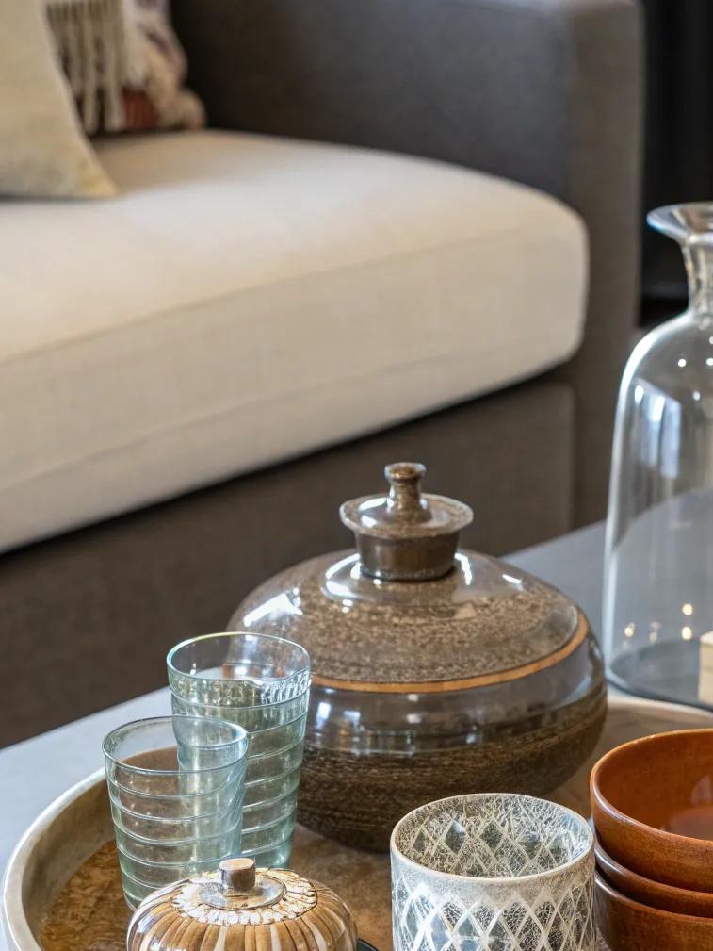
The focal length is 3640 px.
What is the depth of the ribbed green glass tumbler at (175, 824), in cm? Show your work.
Endpoints: (137, 721), (137, 907)
Real span: about 9.0 cm
Span in pixels = 907 - 721 = 186 px
Depth = focal length * real span / span in pixels = 3640 * 9.0 / 186 = 176.1 cm
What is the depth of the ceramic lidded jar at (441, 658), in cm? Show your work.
Endpoints: (393, 463), (511, 791)
Real span: about 17.6 cm
Span in pixels = sqrt((511 - 393)^2 + (791 - 463)^2) = 349 px
Depth = focal length * real span / span in pixels = 3640 * 17.6 / 349 = 183.6 cm
